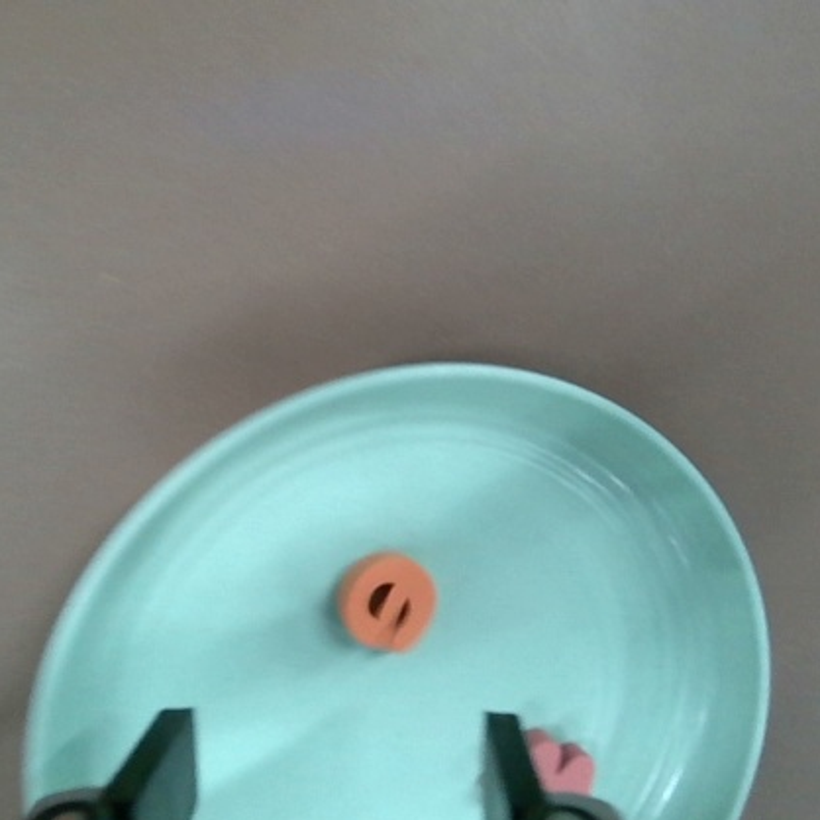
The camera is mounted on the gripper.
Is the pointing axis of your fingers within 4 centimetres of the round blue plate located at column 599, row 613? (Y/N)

N

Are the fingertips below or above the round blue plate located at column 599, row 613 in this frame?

below

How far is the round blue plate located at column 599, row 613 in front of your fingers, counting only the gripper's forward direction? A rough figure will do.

6 centimetres

